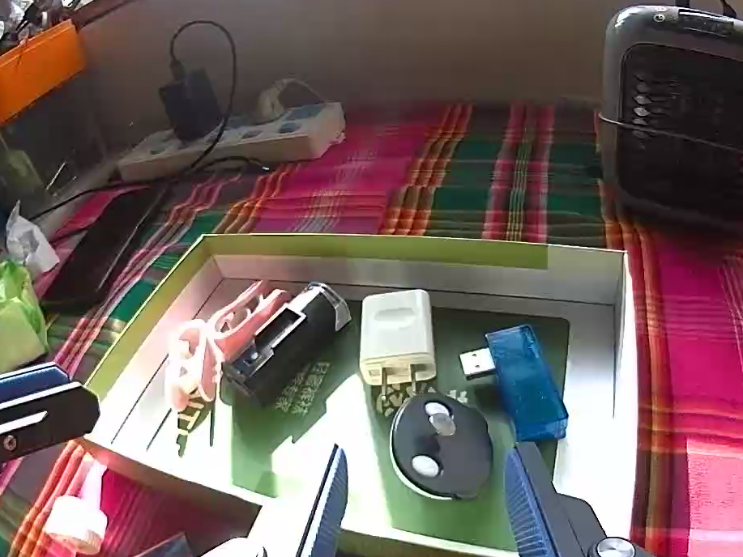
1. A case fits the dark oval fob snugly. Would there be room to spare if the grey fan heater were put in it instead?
No
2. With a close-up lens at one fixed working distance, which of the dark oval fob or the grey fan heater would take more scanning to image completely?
The grey fan heater
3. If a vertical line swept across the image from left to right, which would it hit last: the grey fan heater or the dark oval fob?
The grey fan heater
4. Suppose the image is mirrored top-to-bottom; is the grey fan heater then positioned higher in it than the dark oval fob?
No
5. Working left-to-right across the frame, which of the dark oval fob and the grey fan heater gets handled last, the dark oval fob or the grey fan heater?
The grey fan heater
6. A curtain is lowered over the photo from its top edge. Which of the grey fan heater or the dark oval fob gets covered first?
The grey fan heater
